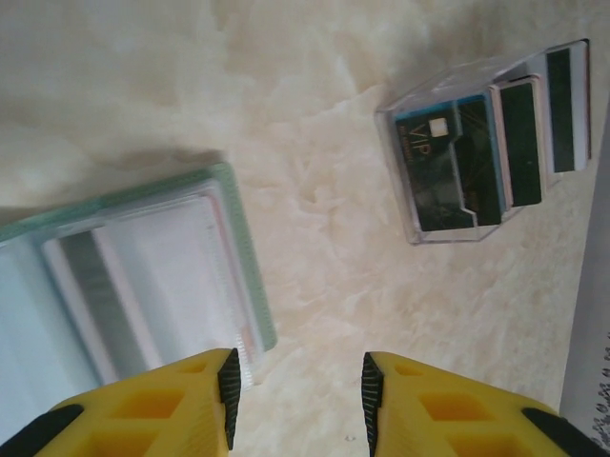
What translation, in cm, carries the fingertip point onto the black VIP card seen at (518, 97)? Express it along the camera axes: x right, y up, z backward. (13.5, 11.8, -13.7)
